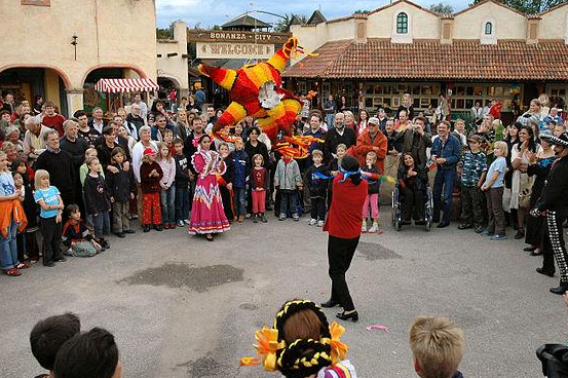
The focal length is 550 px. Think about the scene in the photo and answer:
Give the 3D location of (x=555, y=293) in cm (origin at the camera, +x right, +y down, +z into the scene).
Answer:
(328, 126, 660)

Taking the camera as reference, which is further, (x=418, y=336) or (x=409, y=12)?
(x=409, y=12)

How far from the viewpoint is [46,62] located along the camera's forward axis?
1815cm

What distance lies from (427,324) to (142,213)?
7.55 m

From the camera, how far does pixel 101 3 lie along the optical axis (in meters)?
19.0

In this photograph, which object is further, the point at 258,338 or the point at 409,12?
the point at 409,12

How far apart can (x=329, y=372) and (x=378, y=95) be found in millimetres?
21197

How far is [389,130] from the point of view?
36.0 ft

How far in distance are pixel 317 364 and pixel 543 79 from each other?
21.8 m

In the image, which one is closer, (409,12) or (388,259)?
(388,259)

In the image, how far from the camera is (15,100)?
784 inches

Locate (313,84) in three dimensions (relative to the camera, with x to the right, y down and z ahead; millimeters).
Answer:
(1334, -4659, 24600)

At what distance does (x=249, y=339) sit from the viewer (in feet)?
18.1

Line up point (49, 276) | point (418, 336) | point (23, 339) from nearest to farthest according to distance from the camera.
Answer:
point (418, 336) < point (23, 339) < point (49, 276)

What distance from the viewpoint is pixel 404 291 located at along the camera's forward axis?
22.2ft

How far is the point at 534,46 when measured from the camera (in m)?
22.5

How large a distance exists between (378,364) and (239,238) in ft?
14.7

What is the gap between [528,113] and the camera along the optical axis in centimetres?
1211

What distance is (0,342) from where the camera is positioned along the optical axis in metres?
5.50

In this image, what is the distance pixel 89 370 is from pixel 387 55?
21540 mm

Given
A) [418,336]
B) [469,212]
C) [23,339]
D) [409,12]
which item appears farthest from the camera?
[409,12]

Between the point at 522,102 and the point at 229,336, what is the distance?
20.9m

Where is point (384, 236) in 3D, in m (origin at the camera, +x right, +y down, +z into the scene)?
(1.70, 0.80, 9.25)
